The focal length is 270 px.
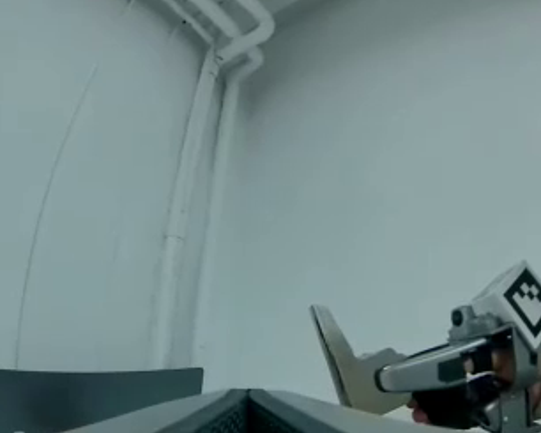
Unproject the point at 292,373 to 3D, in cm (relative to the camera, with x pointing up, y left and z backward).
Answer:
(-71.8, -11.4, -109.2)

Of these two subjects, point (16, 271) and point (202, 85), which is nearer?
point (16, 271)

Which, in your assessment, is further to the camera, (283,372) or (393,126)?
(393,126)

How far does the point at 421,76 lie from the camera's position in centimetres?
141.5

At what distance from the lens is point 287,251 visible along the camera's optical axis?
1.356 metres

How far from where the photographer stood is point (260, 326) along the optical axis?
4.107 feet

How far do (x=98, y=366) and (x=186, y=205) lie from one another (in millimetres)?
776

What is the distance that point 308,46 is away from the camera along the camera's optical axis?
1.938 metres

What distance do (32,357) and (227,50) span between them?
1.810m

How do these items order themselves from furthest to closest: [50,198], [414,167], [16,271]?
[414,167] > [50,198] > [16,271]

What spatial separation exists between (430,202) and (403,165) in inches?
9.01

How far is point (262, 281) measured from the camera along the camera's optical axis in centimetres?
134.7

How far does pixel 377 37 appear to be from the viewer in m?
1.677

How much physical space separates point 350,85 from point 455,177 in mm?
846

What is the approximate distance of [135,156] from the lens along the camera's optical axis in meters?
1.098

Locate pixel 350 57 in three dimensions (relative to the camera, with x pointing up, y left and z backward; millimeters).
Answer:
(1076, -543, -1701)

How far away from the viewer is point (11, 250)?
0.628 m

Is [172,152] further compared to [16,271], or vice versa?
[172,152]

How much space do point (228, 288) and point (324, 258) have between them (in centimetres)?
53.0

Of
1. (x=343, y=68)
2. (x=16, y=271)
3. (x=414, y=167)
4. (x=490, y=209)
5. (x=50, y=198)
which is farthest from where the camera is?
(x=343, y=68)

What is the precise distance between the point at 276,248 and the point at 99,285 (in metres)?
0.860

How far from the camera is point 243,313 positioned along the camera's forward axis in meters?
1.319

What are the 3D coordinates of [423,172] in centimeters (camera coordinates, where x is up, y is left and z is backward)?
(22.6, -72.3, -121.1)
